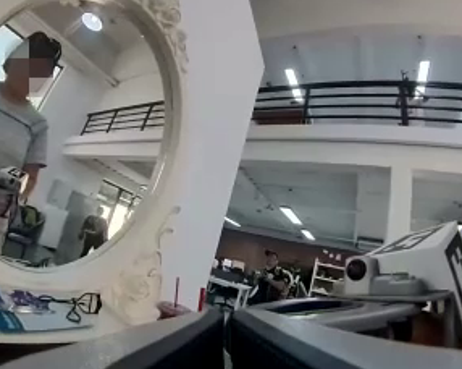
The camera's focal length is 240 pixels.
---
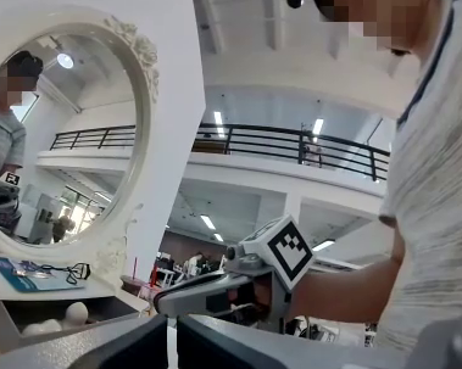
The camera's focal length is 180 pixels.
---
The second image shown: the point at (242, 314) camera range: 17.6 cm
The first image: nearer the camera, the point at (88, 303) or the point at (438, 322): the point at (438, 322)
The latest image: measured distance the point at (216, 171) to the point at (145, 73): 262.1 cm
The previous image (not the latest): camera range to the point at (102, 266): 46.3 cm
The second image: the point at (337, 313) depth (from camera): 20.6 cm
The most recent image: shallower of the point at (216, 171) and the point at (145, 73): the point at (145, 73)
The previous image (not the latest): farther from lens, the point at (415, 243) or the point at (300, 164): the point at (300, 164)
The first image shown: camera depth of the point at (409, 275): 14.4 cm
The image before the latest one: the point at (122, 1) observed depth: 43.3 cm
